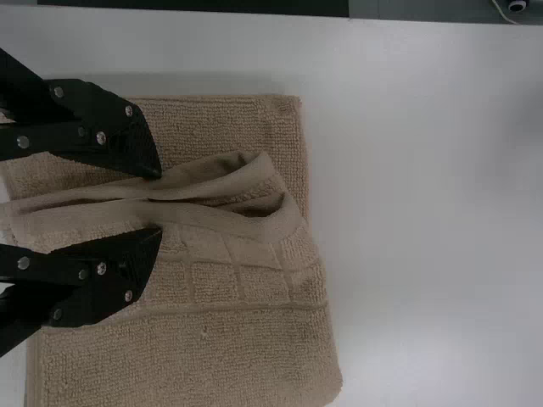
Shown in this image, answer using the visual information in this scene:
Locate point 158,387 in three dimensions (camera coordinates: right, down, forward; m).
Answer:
(-0.077, 0.123, 0.217)

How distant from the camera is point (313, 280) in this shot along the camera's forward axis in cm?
23.2

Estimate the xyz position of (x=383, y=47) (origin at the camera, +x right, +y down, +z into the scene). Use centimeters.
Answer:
(8.1, -11.5, 24.7)

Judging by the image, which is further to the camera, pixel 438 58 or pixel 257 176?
pixel 438 58

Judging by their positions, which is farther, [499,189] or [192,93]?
[499,189]

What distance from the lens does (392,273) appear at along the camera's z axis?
0.27 m

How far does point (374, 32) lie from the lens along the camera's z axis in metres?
0.24

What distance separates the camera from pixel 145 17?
0.21 m

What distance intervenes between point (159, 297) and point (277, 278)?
0.254 ft

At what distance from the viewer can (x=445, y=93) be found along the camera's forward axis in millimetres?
262

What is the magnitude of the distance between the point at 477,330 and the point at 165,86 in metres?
0.32

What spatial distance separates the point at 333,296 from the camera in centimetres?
25.9

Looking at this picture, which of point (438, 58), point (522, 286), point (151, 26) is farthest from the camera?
point (522, 286)

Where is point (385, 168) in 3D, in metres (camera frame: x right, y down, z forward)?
(0.085, -0.026, 0.258)

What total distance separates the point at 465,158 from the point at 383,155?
76 mm

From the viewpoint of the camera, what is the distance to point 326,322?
237 mm

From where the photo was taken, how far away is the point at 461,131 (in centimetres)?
27.0

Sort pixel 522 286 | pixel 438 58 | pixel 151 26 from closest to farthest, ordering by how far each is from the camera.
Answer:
pixel 151 26 → pixel 438 58 → pixel 522 286

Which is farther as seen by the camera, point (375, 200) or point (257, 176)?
point (375, 200)

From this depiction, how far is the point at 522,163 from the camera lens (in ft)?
0.94

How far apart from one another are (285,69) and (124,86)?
0.353 feet

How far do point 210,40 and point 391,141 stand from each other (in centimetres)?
15.0

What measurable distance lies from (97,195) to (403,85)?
22.5 centimetres
